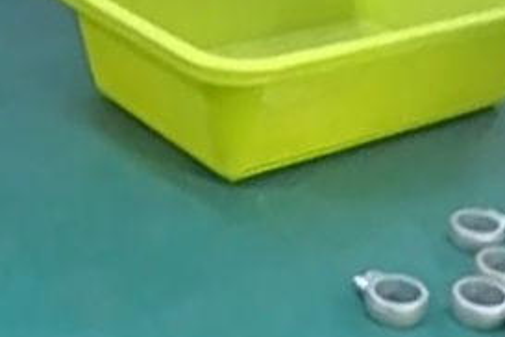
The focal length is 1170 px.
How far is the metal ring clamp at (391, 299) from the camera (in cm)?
50.1
